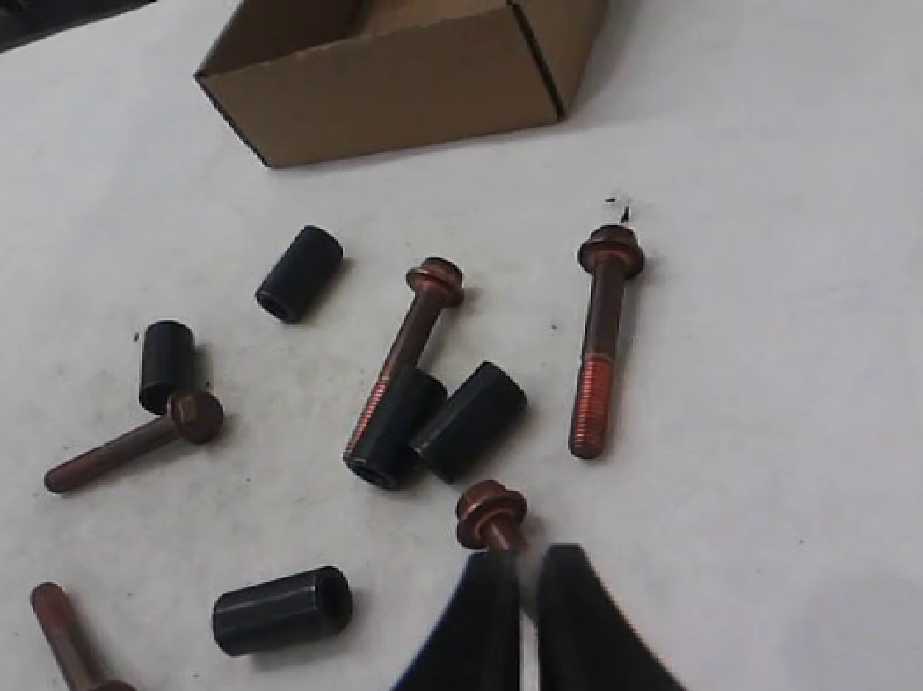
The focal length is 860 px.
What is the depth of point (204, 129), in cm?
43.9
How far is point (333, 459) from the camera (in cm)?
27.3
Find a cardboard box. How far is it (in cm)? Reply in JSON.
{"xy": [317, 80], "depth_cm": 33.3}
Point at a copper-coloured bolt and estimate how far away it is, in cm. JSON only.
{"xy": [610, 255], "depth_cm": 26.6}
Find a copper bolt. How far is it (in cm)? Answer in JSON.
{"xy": [489, 510], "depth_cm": 22.7}
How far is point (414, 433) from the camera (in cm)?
25.3
